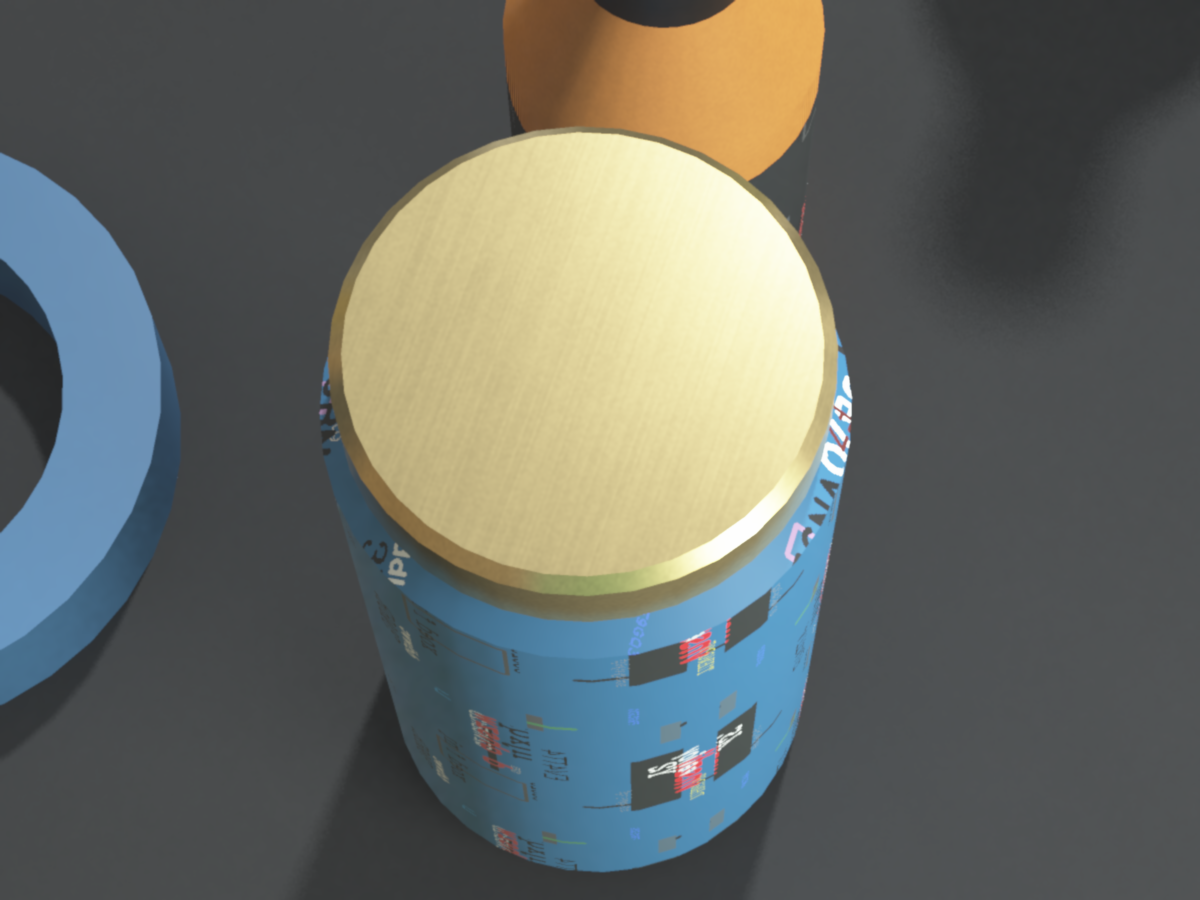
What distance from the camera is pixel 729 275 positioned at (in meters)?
0.388

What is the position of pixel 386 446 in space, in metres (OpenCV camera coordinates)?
(-0.028, 0.000, 0.380)

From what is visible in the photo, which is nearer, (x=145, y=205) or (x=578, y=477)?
(x=578, y=477)

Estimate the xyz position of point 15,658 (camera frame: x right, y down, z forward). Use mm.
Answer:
(-104, 37, 511)

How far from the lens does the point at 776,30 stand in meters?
0.461

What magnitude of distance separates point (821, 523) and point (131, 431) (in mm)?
169

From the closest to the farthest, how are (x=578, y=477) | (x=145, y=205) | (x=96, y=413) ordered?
(x=578, y=477)
(x=96, y=413)
(x=145, y=205)

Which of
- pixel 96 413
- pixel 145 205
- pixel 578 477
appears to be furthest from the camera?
pixel 145 205

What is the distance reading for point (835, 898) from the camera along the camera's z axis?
1.675ft

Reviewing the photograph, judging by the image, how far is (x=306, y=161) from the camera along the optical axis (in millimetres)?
565

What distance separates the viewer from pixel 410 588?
393 mm

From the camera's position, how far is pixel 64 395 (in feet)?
1.712

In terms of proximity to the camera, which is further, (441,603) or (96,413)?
(96,413)

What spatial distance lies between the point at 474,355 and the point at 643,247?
0.028m

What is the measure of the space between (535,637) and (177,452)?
0.168 meters

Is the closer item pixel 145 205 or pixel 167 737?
pixel 167 737

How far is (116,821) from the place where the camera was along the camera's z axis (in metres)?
0.517

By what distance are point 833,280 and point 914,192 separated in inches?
0.98

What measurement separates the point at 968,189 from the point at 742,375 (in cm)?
19.0

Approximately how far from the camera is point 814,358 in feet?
1.258

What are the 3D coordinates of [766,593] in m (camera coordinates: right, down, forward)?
(0.023, 0.020, 0.393)

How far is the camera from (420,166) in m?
0.565

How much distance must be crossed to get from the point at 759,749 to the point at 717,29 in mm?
118
